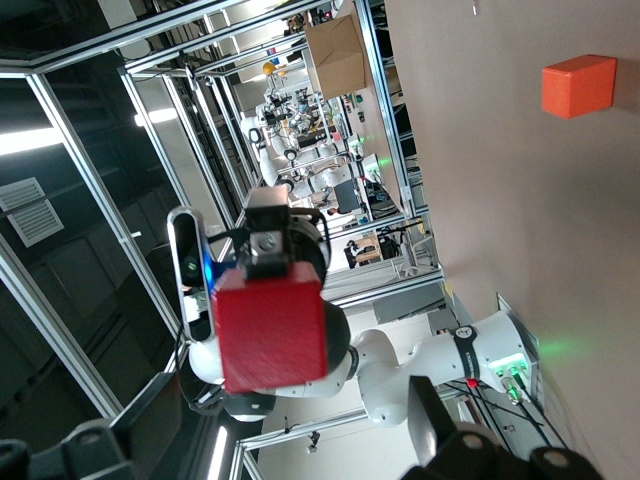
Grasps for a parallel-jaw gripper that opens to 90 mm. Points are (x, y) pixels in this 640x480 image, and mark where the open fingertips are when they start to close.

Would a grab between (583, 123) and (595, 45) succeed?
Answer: Yes

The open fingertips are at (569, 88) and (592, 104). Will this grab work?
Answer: No

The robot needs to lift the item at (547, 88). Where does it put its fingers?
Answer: [[577, 120], [587, 44]]

